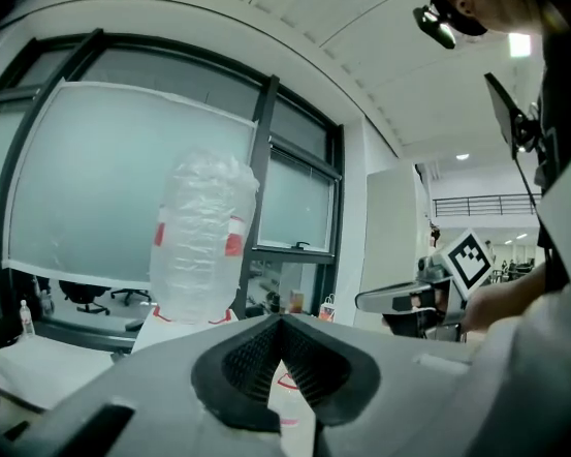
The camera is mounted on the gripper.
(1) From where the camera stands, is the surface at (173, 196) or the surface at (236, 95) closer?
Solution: The surface at (173, 196) is closer to the camera.
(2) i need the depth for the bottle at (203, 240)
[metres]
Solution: Depth: 0.315 m.
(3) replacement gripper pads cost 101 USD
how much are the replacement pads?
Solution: The replacement gripper pads cost 101 USD.
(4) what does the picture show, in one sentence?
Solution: A gripper's view of a large clear plastic container-like object by tall frosted windows, with a person and a marker-tagged device on the right.
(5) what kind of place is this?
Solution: An office or lab-like indoor space
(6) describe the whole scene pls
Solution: A wide-angle view looks past dark gripper jaws toward a tall translucent plastic object with red patches, standing in front of large dark-framed windows. On the right, a person is partly in view beside a device carrying a black and white square marker. A small clear bottle sits on a white surface at the left, and office chairs are visible through the lower glass.
